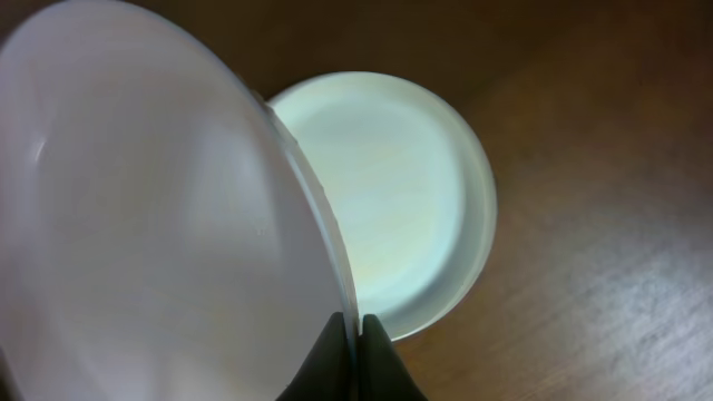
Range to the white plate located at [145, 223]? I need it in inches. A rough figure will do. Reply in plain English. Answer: In camera coordinates, the white plate located at [145, 223] has a depth of 4 inches.
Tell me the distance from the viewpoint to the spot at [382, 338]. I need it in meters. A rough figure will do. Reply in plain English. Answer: Seen from the camera, the spot at [382, 338] lies at a depth of 0.08 meters.
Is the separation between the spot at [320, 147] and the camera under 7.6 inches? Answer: nope
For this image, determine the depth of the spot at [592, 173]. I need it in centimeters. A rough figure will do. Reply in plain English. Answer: From the lens, the spot at [592, 173] is about 25 centimeters away.
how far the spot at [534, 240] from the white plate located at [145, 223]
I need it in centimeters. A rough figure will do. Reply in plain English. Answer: The 3D distance between the spot at [534, 240] and the white plate located at [145, 223] comes to 24 centimeters.
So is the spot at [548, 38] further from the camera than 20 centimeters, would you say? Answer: yep
